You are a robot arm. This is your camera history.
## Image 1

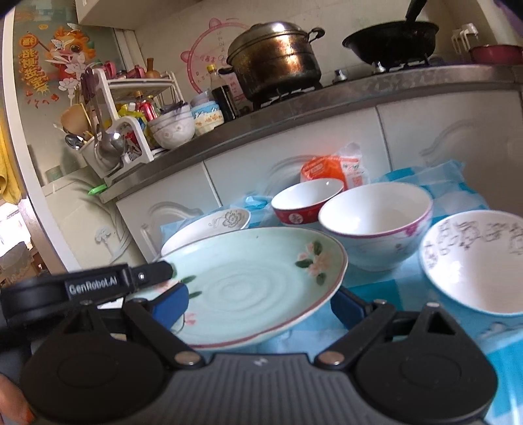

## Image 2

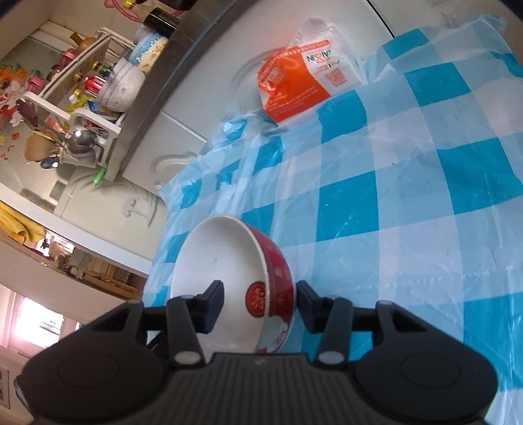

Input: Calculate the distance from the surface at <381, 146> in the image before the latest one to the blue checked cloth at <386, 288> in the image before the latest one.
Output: 31.5 cm
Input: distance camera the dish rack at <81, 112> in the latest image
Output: 40.5 cm
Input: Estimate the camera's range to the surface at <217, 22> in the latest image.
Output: 21.3 cm
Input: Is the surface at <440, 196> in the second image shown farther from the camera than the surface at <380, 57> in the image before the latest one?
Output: No
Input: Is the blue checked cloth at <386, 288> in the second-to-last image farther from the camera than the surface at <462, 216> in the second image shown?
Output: Yes
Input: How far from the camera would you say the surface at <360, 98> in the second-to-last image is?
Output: 35.5 cm
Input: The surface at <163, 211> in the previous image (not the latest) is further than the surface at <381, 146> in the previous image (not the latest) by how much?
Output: 23.1 cm
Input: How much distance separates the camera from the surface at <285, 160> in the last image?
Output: 25.8 cm
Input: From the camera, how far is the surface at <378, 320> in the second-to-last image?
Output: 7.2 cm
